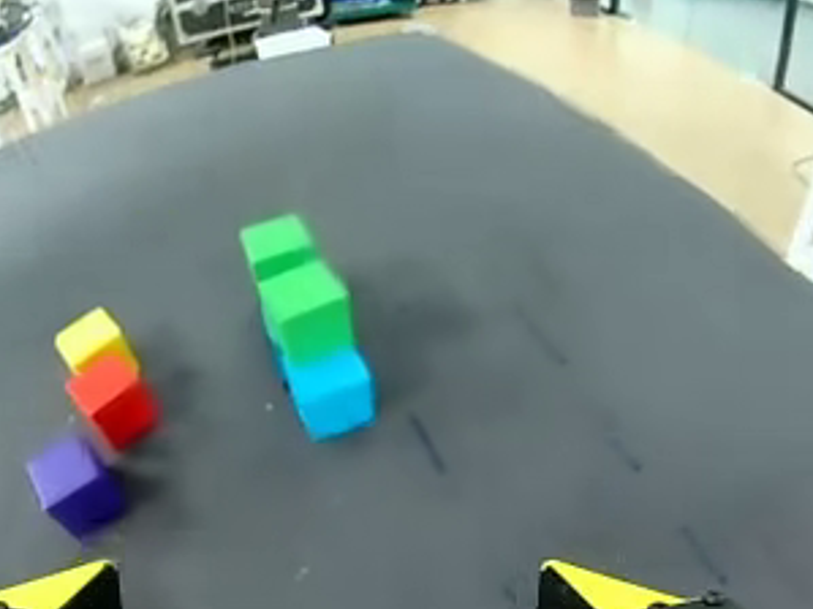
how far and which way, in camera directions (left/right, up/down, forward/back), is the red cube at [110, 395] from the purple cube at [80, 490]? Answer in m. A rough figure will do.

right 0.00, up 0.04, forward 0.03

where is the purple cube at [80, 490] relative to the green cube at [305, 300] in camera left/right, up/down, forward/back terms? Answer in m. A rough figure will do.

left 0.09, down 0.08, back 0.02

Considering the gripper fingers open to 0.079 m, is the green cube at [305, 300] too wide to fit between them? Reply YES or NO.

NO.

